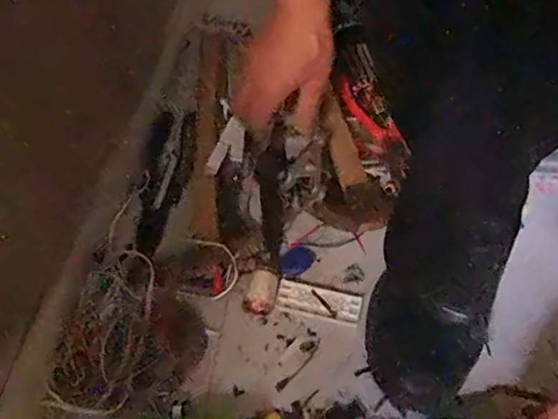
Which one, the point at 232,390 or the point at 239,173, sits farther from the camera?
the point at 239,173

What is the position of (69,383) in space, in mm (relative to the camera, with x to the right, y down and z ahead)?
(-186, 154, 474)

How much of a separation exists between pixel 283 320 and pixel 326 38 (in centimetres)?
27.5

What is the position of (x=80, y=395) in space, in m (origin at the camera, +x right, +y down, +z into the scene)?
(-0.175, 0.164, 0.471)

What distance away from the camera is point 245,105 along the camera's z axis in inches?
21.01

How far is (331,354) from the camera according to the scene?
0.507 m

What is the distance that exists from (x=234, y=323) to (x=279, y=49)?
269 mm

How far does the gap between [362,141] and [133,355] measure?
1.145 ft

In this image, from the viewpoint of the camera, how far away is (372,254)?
1.830 feet

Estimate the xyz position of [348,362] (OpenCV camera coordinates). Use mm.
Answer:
(66, 145, 502)

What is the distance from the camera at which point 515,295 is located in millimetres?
556

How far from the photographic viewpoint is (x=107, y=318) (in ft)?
1.674

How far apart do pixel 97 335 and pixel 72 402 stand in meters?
0.061

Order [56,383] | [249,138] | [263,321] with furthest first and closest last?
1. [249,138]
2. [263,321]
3. [56,383]

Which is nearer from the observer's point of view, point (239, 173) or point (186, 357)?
point (186, 357)

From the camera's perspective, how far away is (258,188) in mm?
604

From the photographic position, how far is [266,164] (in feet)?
1.987

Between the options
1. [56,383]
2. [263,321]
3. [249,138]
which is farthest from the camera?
[249,138]

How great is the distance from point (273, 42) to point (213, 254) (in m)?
0.221

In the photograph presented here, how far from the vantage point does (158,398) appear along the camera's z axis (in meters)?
0.482

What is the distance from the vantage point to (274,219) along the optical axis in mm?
600

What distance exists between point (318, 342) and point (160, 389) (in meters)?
0.153

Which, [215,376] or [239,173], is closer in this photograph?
[215,376]
